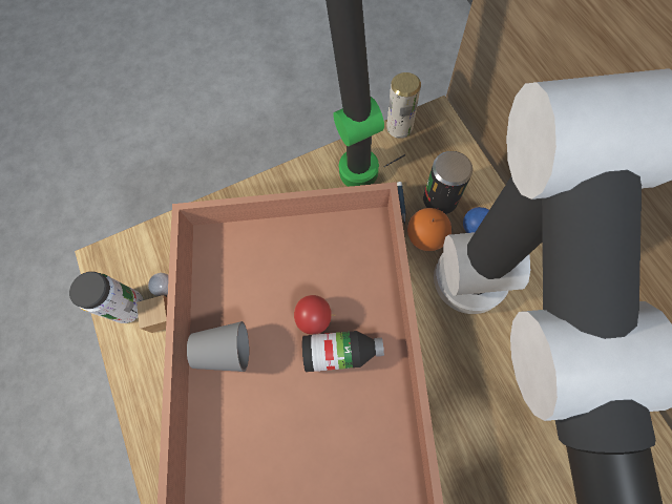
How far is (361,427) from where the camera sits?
0.70 m

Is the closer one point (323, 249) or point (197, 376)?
point (197, 376)

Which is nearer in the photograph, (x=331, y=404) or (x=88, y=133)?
(x=331, y=404)

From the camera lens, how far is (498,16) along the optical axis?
680 mm

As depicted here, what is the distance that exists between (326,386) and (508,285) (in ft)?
1.10

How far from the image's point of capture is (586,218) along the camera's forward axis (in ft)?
1.15

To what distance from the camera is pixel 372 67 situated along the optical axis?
209.3cm

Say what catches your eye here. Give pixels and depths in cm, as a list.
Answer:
- cube (152, 314): 74.0 cm
- jar (105, 297): 67.7 cm
- bottle (339, 351): 68.9 cm
- ball (159, 284): 76.3 cm

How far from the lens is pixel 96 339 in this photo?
171.4 centimetres

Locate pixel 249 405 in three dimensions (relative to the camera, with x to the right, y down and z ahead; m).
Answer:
(-0.144, 0.255, 0.724)

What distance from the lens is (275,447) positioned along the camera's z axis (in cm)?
70.0

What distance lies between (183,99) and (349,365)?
1.82 m

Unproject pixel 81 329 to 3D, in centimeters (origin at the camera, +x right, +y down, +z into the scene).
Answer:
(-101.1, 30.6, 173.2)

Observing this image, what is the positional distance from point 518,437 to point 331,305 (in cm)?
36.7

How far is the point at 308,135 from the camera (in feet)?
6.50

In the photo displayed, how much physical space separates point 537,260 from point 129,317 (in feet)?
2.39

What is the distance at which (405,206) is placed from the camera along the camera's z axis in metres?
0.83

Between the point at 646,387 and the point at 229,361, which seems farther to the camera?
the point at 229,361
